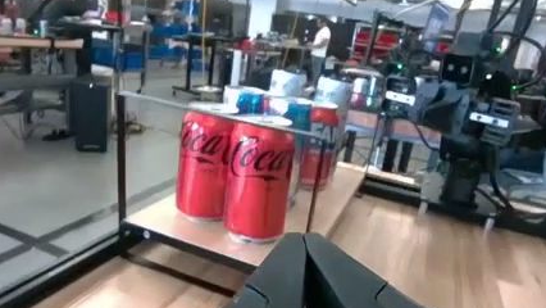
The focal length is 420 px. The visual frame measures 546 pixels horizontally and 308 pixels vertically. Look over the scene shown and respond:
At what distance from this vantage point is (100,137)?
345.0 cm

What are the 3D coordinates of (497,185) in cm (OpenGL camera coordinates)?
(37.5, -5.3, -69.3)

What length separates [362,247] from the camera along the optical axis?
1.824 feet

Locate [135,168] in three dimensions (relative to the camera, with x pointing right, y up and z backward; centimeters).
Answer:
(-103.3, -11.3, -309.2)

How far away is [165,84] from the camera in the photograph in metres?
4.24

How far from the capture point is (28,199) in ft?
7.93

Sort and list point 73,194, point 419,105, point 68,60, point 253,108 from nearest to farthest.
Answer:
1. point 253,108
2. point 419,105
3. point 73,194
4. point 68,60

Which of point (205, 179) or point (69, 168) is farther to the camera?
point (69, 168)

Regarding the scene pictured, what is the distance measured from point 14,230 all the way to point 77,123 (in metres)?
1.54

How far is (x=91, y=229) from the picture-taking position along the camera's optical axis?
7.169 ft

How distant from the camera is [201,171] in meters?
0.44

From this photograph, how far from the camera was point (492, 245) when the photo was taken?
0.62 meters

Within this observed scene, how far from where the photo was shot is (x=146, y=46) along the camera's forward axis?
4.19m

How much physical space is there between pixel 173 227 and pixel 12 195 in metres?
2.46

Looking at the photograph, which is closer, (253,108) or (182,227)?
(182,227)

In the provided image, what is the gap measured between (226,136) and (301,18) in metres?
3.75

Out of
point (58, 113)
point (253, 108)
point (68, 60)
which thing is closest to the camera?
point (253, 108)

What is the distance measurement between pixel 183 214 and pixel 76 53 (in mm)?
3562

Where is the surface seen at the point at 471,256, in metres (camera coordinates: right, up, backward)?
(0.278, -0.144, -0.577)

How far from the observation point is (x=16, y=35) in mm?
3053

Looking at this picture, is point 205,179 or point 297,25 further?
point 297,25

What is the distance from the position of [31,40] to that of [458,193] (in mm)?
3250

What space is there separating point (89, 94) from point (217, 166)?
333.1cm
